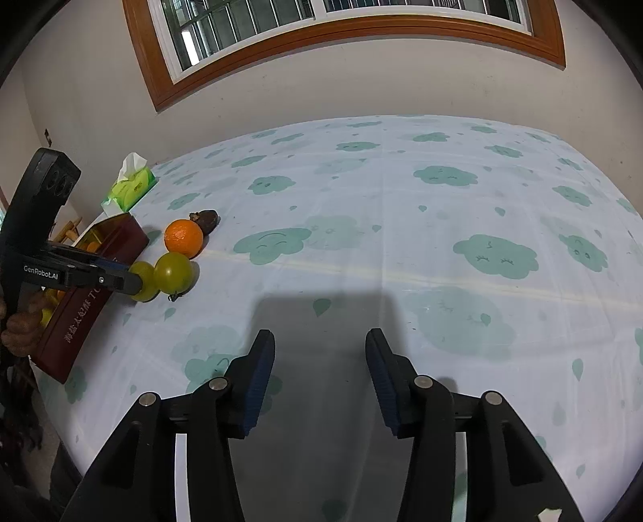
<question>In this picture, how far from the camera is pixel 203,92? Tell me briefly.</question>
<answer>Somewhere near 26.2in.</answer>
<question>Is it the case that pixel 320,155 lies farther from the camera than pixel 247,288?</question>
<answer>yes</answer>
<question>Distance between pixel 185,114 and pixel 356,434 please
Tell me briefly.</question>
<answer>About 44.2in, straight-line.</answer>
